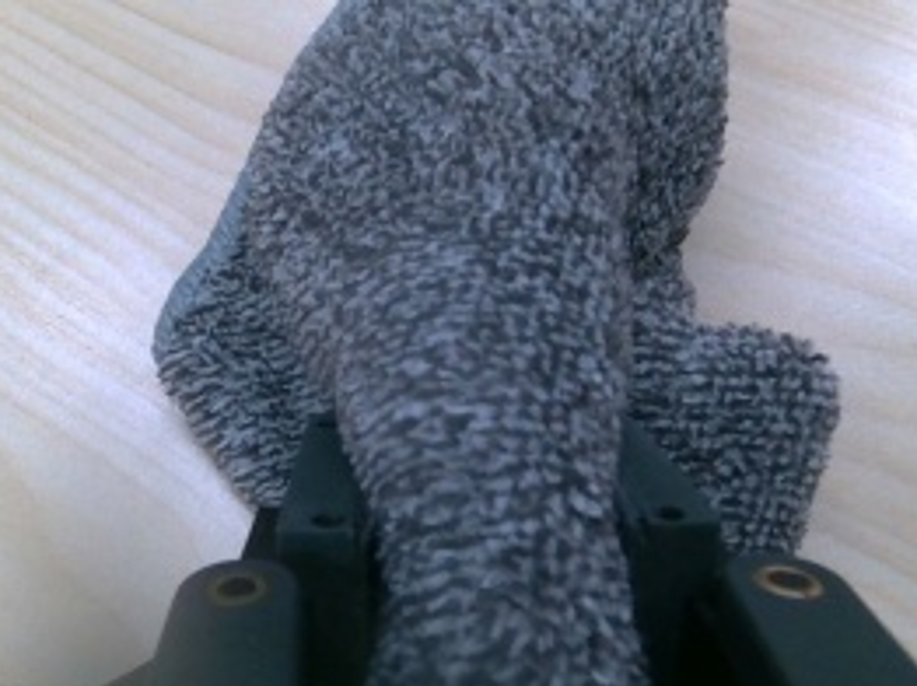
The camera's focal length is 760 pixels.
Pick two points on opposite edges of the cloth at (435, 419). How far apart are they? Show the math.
Actual span ≈ 9.1 cm
Edges: (187, 419), (838, 419)
Span in pixels = 838 - 187 = 651 px
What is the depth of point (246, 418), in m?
0.109
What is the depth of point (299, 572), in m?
0.074
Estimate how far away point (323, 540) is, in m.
0.075
